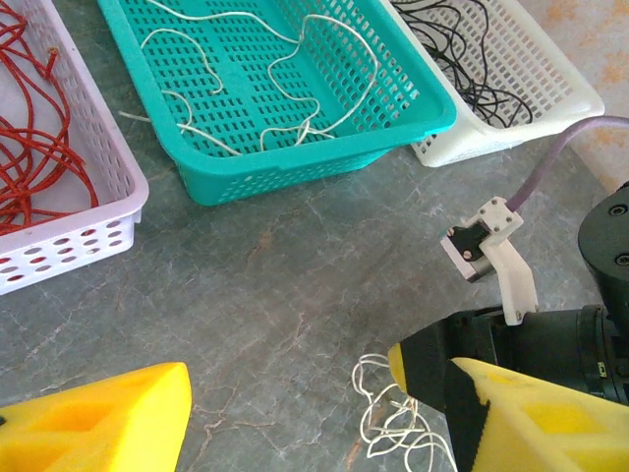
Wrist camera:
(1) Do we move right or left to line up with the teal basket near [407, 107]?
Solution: Right
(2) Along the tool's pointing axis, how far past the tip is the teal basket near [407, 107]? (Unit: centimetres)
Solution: Roughly 32 cm
